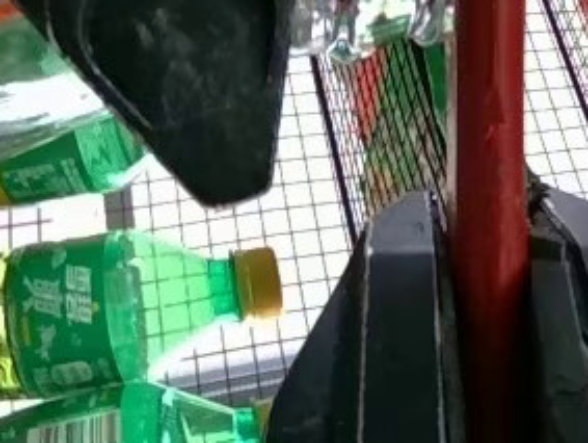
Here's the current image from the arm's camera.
**Question:** What's the camera's distance to point (237,188)?
**Answer:** Roughly 0.077 m from the viewpoint.

**Question:** Compare the depth of point (256,154) and point (96,435); which is closer to the camera?
**Answer:** It's point (256,154).

**Question:** Determine the distance from point (231,267) to point (237,188).
**Answer:** It's about 0.282 m.

**Question:** Distance between point (256,154) and point (96,435) please
**Answer:** Estimated: 0.244 m.

**Question:** Which object, point (231,267) or point (445,406), has more distance to the camera?
**Answer:** Point (231,267) is the farther one.

